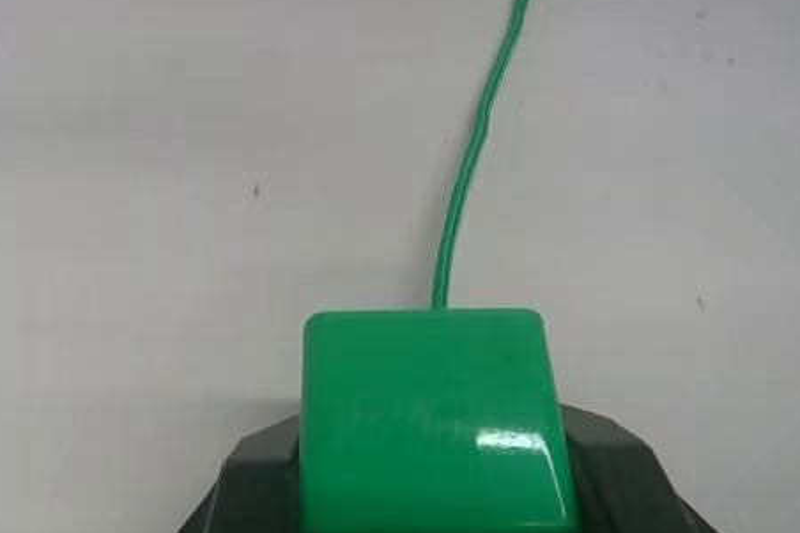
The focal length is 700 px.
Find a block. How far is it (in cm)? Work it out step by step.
Location: (432, 432)
Edges: (299, 469), (567, 464)
Apparent size = √((567 − 299)² + (469 − 464)²) = 268 px
Real size ≈ 2.8 cm
Depth = focal length × real size / apparent size = 700 × 2.8 / 268 = 7.3 cm
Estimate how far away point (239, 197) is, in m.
0.127
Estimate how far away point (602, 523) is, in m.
0.066
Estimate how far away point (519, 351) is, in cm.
7.9
